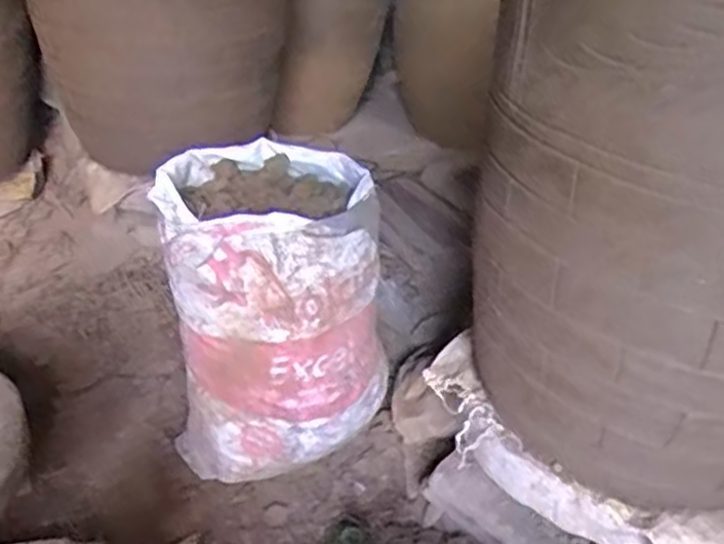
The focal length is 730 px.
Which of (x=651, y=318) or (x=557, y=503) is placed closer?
(x=651, y=318)

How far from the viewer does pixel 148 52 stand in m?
1.046

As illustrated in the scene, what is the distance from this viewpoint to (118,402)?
3.835 ft

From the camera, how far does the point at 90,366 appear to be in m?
1.221

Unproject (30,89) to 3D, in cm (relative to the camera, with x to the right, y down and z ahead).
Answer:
(-66.6, -36.6, 147.2)

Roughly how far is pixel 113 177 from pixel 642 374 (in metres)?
0.926

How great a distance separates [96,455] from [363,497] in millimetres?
400

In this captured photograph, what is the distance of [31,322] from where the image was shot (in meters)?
1.312

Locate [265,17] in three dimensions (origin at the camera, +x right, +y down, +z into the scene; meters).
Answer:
(-0.153, -0.401, 1.157)

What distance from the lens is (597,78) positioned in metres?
0.515

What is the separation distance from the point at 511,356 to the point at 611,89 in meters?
0.302

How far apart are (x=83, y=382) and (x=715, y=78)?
1037 mm

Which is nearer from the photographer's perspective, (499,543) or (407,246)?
(499,543)

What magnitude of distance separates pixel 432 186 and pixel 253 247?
79.2 centimetres

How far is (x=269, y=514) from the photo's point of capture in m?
0.995

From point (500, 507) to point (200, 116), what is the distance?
0.739 meters

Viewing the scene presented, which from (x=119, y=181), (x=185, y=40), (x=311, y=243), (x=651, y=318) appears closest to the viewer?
(x=651, y=318)

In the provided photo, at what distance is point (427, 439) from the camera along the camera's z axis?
3.400 feet

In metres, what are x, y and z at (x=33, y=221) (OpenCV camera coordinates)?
(-0.655, -0.101, 1.459)

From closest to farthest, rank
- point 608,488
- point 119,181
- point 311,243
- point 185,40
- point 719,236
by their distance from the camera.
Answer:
point 719,236
point 608,488
point 311,243
point 185,40
point 119,181

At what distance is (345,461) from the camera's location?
1.084 meters

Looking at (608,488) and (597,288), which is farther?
(608,488)

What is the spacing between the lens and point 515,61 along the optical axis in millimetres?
592
